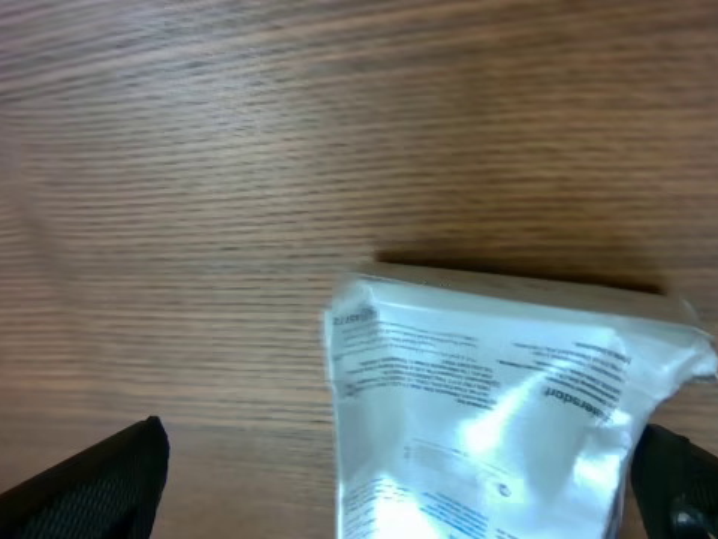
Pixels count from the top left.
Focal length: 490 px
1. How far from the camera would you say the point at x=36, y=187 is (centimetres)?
14.8 cm
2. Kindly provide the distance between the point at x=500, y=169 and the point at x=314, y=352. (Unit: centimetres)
7.2 cm
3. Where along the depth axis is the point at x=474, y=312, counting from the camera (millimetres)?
98 mm
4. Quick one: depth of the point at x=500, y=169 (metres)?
0.110 m
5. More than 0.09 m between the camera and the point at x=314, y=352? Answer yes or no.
Yes
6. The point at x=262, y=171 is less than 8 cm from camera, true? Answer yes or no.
No
